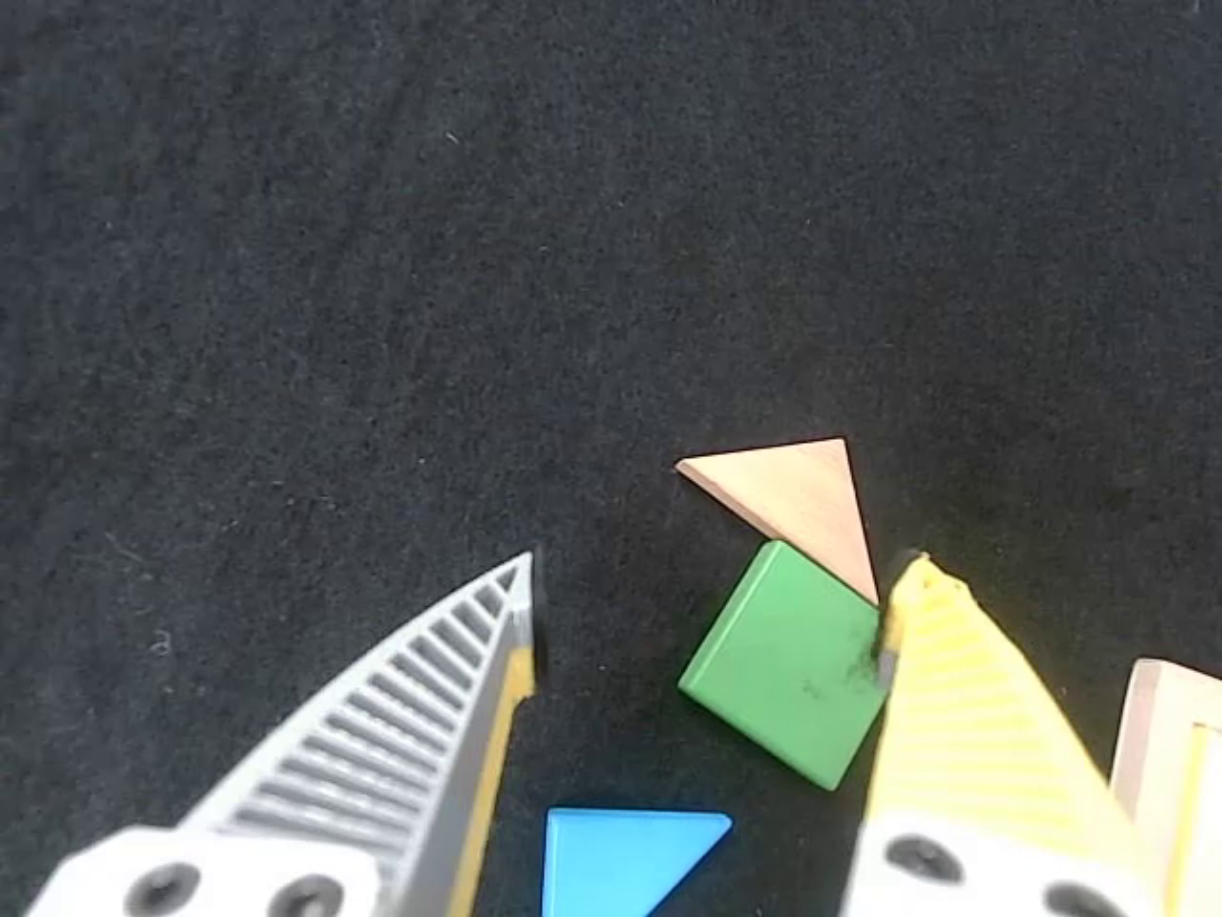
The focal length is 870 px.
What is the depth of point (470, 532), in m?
0.17
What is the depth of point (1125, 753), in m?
0.18
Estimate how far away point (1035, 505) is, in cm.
18.8
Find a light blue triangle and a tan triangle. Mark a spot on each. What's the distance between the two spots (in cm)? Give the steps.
Light blue triangle: at (621, 851), depth ~ 16.0 cm
Tan triangle: at (783, 501), depth ~ 17.8 cm
Difference in the image plane ~ 7.1 cm
Depth difference = 17.8 - 16.0 = 1.8 cm
Distance = sqrt(difference in the image plane**2 + depth difference**2) = sqrt(7.1**2 + 1.8**2) = 7.3 cm
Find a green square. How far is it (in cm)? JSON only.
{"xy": [787, 660], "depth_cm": 16.7}
